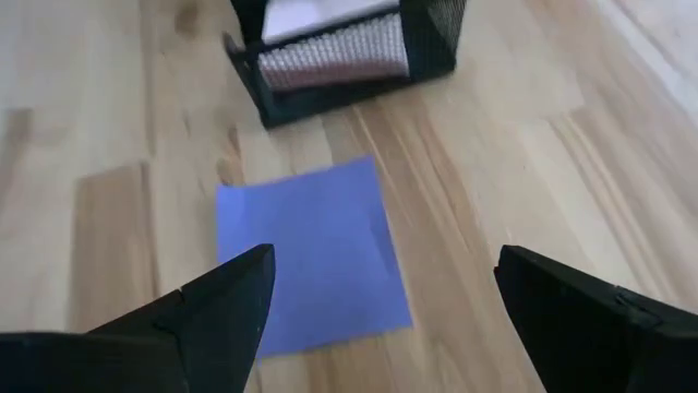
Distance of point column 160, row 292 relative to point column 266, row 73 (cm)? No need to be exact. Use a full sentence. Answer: Point column 266, row 73 and point column 160, row 292 are 11 cm apart.
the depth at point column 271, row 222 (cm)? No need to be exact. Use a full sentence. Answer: In camera coordinates, point column 271, row 222 has a depth of 16 cm.
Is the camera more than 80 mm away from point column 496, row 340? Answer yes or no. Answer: Yes.
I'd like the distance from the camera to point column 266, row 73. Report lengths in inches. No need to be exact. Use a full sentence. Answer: Measured from the camera, point column 266, row 73 is 7 in away.
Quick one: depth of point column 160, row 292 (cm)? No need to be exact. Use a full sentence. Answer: Looking through the camera, point column 160, row 292 is about 16 cm away.
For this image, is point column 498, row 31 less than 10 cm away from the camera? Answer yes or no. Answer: No.
